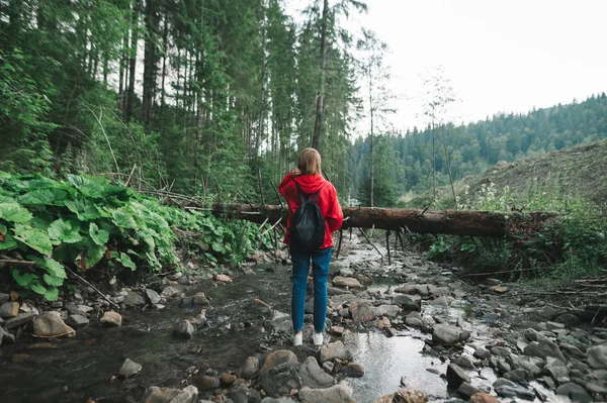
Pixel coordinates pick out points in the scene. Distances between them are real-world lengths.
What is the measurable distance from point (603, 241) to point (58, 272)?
7.65m

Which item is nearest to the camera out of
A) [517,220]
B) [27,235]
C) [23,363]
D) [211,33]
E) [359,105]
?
[23,363]

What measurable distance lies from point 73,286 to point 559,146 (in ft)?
244

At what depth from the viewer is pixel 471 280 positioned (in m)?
6.48

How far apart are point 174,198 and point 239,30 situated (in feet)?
39.4

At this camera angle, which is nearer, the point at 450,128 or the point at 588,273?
the point at 588,273

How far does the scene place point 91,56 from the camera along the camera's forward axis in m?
7.57

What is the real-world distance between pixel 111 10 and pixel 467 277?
10.7 metres

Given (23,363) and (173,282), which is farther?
(173,282)

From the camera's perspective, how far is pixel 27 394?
2086mm

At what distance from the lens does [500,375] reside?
8.25 ft

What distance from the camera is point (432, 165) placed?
67.0 feet

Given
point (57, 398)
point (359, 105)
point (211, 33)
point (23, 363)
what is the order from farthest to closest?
point (359, 105) > point (211, 33) > point (23, 363) > point (57, 398)

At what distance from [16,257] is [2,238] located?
0.30 metres

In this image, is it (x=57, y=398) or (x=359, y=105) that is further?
(x=359, y=105)

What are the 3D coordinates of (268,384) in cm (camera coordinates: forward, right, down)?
(232, -28, 148)

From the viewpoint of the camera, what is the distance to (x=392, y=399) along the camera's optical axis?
2.09 meters

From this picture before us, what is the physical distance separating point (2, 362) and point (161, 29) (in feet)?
55.6

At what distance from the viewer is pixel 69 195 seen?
3.74 meters

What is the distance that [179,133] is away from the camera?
1394 centimetres

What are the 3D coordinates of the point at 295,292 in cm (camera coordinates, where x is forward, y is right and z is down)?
(315, -8, 100)

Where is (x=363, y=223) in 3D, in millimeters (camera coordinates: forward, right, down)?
(6523, 1372, 507)

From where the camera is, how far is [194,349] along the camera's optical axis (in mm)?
2959
